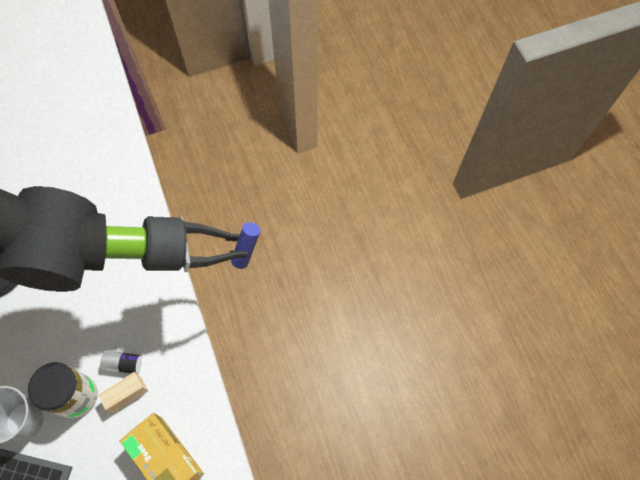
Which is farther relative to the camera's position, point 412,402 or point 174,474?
point 412,402

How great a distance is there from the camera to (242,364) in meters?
2.015

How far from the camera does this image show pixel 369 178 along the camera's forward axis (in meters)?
2.268

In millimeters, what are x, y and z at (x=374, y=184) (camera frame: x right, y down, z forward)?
(195, -199, 2259)

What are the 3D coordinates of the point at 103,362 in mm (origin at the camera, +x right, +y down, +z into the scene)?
(-363, 205, 1059)

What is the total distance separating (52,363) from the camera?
0.982 meters

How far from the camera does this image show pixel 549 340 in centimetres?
204.8

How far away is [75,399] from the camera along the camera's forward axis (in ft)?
3.215

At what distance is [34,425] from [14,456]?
2.48 inches

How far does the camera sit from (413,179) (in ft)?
7.439

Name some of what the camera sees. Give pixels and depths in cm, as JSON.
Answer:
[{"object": "cup", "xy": [16, 416], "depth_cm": 105.2}, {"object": "battery", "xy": [120, 362], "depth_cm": 105.8}]

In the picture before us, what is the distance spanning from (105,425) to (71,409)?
3.12 inches

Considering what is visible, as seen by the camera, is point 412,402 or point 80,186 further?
point 412,402

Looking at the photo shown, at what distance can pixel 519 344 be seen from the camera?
2.043 meters

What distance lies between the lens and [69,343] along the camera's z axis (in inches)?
43.43

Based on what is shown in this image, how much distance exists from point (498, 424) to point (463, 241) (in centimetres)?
61.1

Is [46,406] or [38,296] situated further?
[38,296]

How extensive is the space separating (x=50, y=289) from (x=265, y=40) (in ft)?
5.515
